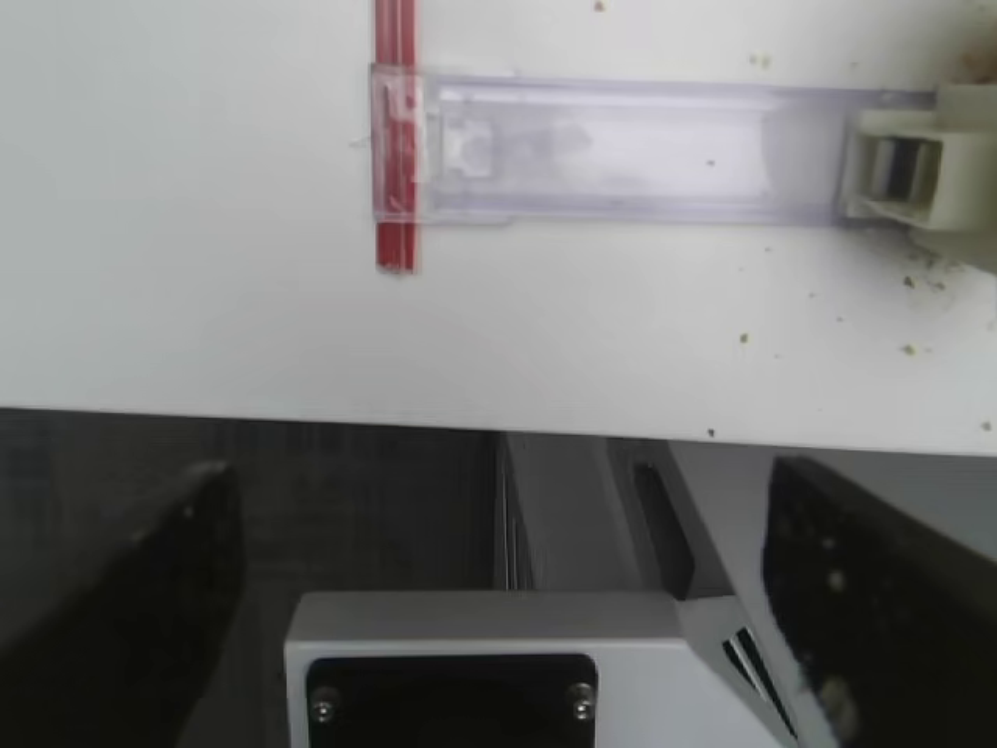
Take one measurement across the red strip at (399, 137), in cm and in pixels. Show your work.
Actual size ≈ 1.2 cm
Edges: (371, 137), (418, 137)
Apparent size = 418 - 371 = 47 px
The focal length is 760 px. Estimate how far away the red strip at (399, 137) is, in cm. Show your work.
Distance from the camera = focal length × actual size / apparent size = 760 × 1.2 / 47 = 19.4 cm
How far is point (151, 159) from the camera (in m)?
0.20
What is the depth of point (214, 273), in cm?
21.3
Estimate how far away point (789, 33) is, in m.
0.19
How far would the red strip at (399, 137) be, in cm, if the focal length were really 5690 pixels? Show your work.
Distance from the camera = focal length × actual size / apparent size = 5690 × 1.2 / 47 = 145.3 cm
